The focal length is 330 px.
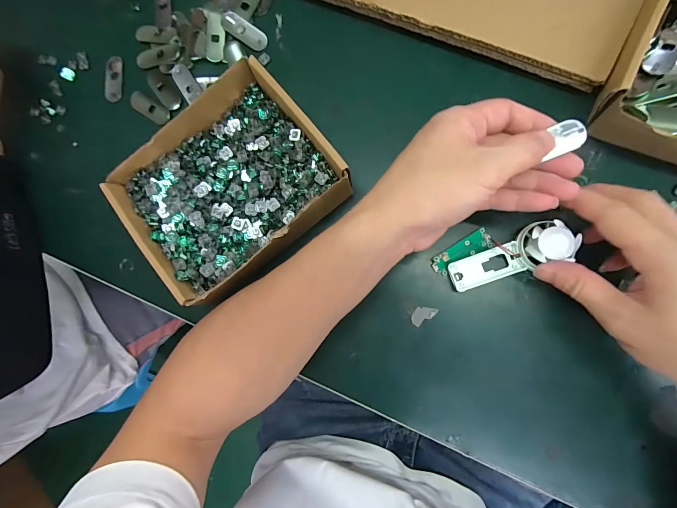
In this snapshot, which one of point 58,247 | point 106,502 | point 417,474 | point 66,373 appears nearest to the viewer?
point 106,502

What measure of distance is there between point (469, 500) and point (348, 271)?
1.176ft

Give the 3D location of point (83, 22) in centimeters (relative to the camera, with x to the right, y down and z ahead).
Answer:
(-27.6, -25.2, 35.9)

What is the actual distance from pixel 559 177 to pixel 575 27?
17.3cm

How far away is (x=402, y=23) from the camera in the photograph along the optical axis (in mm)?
292

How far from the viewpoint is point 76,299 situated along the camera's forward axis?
496 mm

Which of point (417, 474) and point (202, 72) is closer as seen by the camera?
point (202, 72)

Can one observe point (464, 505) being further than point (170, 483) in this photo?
Yes

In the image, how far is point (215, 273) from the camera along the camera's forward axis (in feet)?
0.87

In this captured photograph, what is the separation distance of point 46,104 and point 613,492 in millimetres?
628

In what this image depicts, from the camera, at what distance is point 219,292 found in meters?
0.25

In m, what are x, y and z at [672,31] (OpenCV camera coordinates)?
(0.252, -0.168, 0.249)

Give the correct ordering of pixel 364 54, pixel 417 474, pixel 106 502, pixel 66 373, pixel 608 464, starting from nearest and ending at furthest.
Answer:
1. pixel 106 502
2. pixel 608 464
3. pixel 364 54
4. pixel 417 474
5. pixel 66 373

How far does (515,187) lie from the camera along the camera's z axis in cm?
22.2

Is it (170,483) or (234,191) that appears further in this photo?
(234,191)

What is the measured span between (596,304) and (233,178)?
0.29 metres

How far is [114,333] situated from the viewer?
0.53 m

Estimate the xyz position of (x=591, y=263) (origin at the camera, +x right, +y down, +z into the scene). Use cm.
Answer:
(19.7, 0.8, 25.7)

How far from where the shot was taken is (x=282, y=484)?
31.9 cm

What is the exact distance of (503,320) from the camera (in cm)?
28.0

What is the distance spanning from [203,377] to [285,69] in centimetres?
28.7

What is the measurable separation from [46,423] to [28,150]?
35.3cm

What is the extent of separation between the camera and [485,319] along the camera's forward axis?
284mm
